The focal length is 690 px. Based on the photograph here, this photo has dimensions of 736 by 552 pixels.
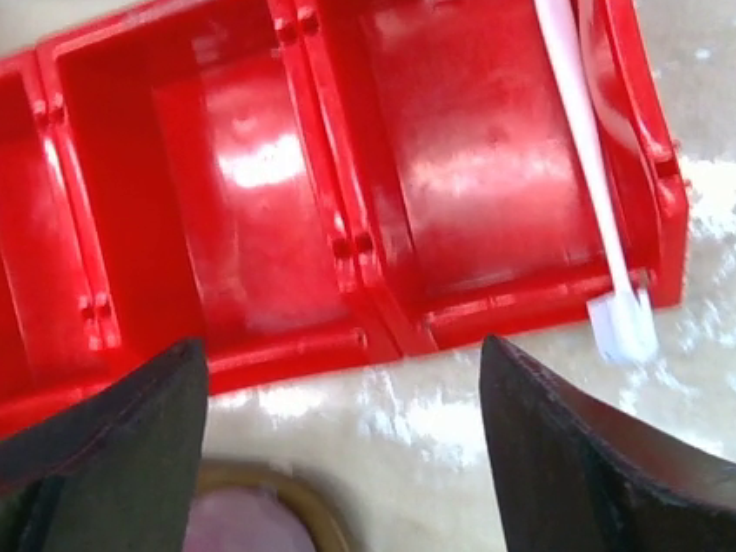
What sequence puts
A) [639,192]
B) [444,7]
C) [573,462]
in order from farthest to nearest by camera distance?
[444,7] > [639,192] > [573,462]

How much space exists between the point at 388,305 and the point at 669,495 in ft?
0.703

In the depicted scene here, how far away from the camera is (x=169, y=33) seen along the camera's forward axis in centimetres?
30.0

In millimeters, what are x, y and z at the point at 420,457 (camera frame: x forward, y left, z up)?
(350, -26, -92)

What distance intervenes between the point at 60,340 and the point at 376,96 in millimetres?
229

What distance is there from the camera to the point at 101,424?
0.093 metres

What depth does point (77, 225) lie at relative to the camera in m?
0.298

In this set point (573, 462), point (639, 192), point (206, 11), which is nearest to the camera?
point (573, 462)

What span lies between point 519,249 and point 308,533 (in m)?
0.171

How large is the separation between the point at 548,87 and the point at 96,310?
0.230 meters

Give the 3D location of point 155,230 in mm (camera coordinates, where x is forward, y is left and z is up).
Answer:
(339, 106, 23)

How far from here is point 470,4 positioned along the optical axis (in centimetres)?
32.5

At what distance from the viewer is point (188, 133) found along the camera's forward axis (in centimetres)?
36.2

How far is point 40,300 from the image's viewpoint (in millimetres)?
392

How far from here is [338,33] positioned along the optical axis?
287 millimetres

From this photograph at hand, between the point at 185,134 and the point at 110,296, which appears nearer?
the point at 110,296

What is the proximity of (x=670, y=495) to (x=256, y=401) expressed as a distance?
0.320 metres

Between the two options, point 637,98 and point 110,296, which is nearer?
point 637,98

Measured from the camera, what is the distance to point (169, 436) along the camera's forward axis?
115mm

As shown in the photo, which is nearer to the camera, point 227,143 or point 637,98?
point 637,98

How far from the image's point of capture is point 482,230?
1.091ft

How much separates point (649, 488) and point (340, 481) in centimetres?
30.7

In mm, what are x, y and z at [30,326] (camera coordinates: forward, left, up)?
(395, 199, -30)
